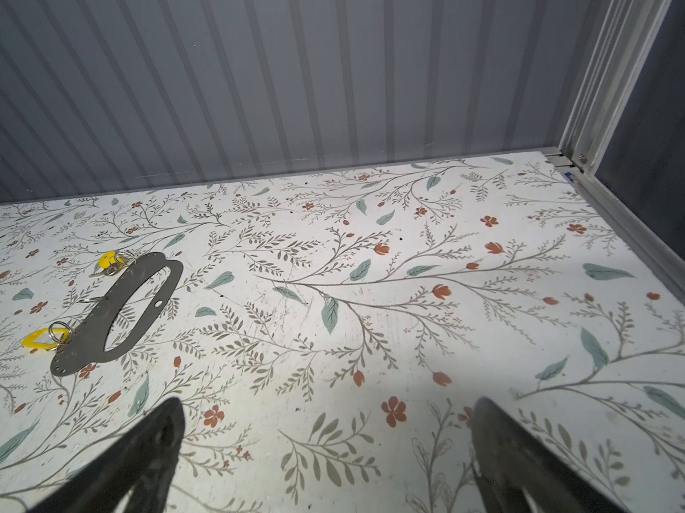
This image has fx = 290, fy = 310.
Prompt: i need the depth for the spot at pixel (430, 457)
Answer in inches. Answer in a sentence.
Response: The spot at pixel (430, 457) lies at roughly 6.9 inches from the camera.

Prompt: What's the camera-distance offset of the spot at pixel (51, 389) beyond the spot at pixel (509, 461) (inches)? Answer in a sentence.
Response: Along the optical axis, the spot at pixel (51, 389) is offset behind the spot at pixel (509, 461) by 6.2 inches.

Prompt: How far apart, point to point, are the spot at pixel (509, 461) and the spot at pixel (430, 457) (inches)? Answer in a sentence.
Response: The estimated distance from the spot at pixel (430, 457) to the spot at pixel (509, 461) is 4.5 inches.

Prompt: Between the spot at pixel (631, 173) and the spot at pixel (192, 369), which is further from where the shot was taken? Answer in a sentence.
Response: Of the spot at pixel (192, 369) and the spot at pixel (631, 173), the more distant from the viewpoint is the spot at pixel (631, 173).

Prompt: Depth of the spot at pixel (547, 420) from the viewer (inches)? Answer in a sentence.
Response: The distance from the camera to the spot at pixel (547, 420) is 7.2 inches.

